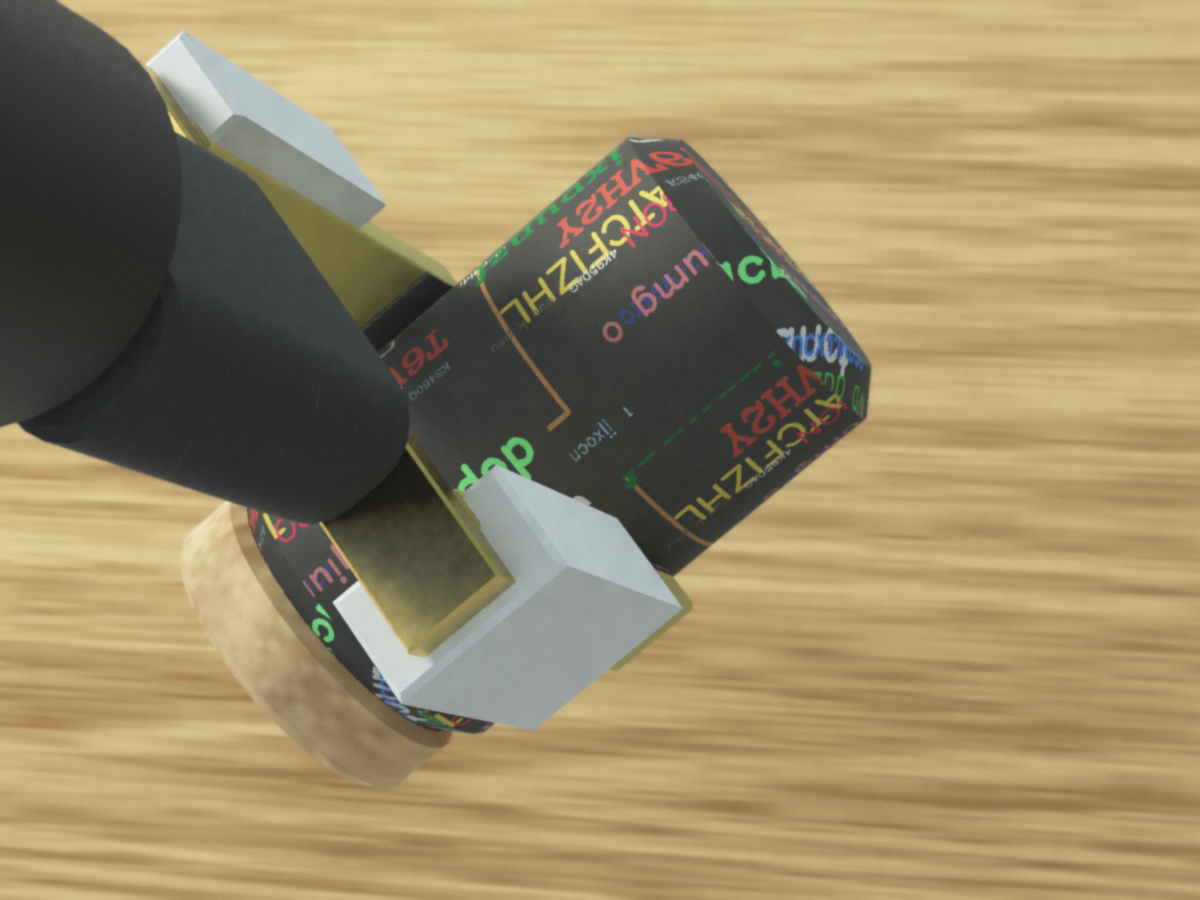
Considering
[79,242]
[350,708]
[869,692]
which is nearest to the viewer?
[79,242]

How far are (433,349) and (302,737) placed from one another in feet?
0.22

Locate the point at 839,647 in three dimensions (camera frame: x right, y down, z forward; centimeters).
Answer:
(7.4, 6.1, 79.7)

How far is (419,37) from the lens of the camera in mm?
780

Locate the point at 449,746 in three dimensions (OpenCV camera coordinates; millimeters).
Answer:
(-48, 95, 827)

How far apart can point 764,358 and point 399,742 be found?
0.09 meters

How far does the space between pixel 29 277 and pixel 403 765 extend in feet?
0.63

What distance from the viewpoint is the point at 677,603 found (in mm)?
380

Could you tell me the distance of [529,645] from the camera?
1.160 feet

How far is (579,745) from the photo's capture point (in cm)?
81.9

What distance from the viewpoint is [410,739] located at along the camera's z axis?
0.43 metres

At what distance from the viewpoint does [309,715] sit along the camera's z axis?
1.382 ft

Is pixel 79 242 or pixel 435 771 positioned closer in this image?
pixel 79 242

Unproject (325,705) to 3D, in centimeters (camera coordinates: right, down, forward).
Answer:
(-4.5, 4.1, 42.1)

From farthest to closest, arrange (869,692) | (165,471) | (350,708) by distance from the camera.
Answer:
(869,692) → (350,708) → (165,471)

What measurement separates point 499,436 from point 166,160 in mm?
138

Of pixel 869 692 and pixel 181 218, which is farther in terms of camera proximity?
pixel 869 692

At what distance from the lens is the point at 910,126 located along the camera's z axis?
760 millimetres

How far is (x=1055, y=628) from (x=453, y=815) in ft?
0.66

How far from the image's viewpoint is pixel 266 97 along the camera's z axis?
1.274ft

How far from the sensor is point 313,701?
0.42m

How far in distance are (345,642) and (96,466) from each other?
1.406 feet

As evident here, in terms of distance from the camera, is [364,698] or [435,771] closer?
[364,698]
